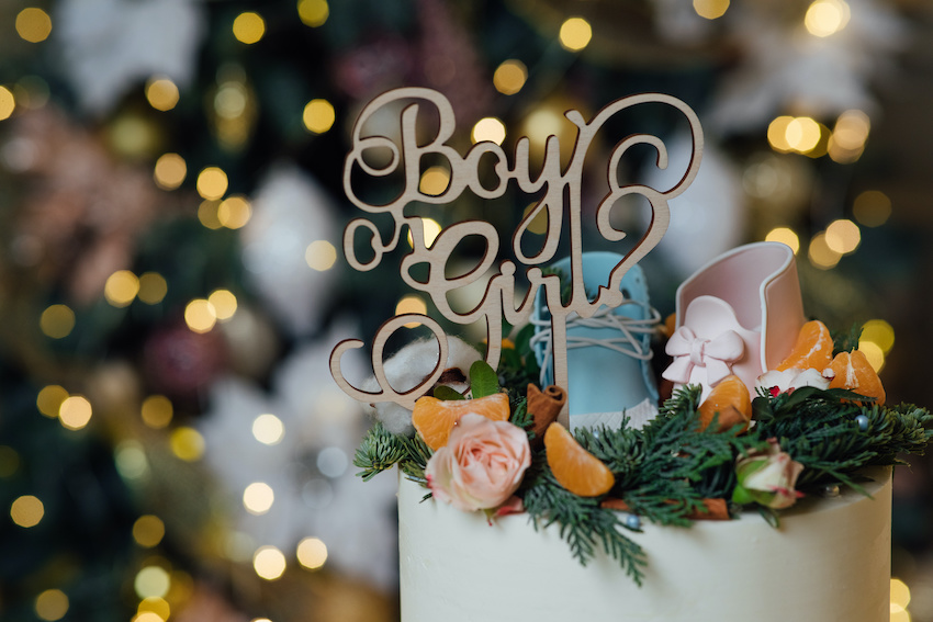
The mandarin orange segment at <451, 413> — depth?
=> Estimated at 15 inches.
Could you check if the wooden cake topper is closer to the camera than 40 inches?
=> yes
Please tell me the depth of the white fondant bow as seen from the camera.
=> Maybe 17 inches.
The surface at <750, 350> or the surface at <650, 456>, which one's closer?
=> Pretty sure it's the surface at <650, 456>.
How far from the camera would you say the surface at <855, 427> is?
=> Approximately 15 inches.
